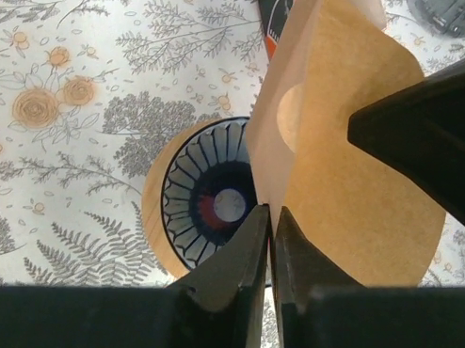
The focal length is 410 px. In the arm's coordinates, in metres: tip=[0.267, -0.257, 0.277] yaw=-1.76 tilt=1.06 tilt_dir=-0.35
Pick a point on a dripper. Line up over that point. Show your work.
Dripper: pixel (205, 204)
Going straight down, the gripper lands at: (216, 220)
Error right in the image ≈ -0.008 m
Error up in the image ≈ 0.012 m
Image right, in the arm's axes = (cos(yaw), sin(yaw)) = (cos(-1.76), sin(-1.76)) = (-0.188, -0.982)
Image up, in the arm's axes = (-sin(yaw), cos(yaw)) = (0.982, -0.188)
Move = error right × image right + error up × image up = -0.008 × (-0.188, -0.982) + 0.012 × (0.982, -0.188) = (0.013, 0.006) m
New position = tip + move = (0.267, -0.257) + (0.013, 0.006) = (0.280, -0.251) m
Distance to move = √(0.013² + 0.006²) = 0.014 m
Lined up before the move (within 0.02 m)? 0.014 < 0.02, so yes
